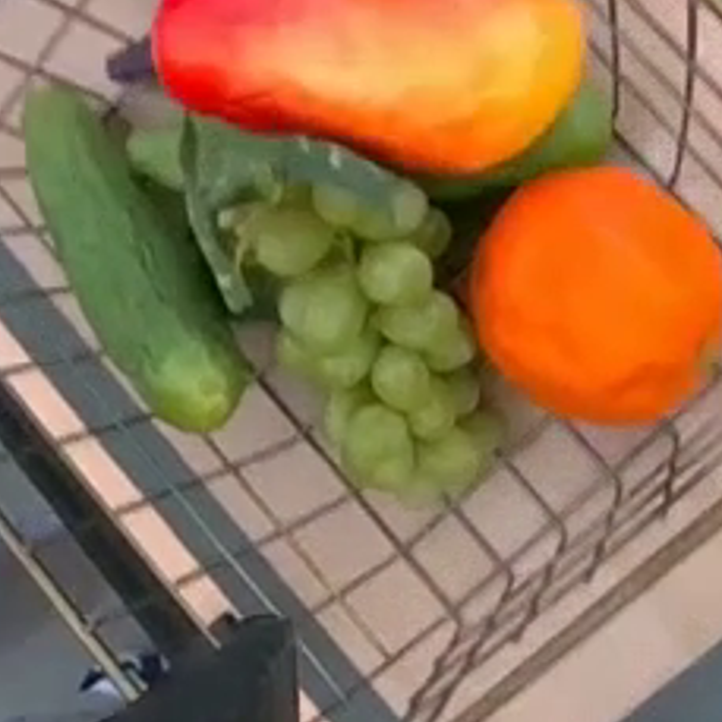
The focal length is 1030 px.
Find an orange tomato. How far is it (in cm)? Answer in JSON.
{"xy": [600, 288], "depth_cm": 27.2}
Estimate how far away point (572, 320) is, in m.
0.275
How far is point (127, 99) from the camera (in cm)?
38.4
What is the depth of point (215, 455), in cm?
39.3
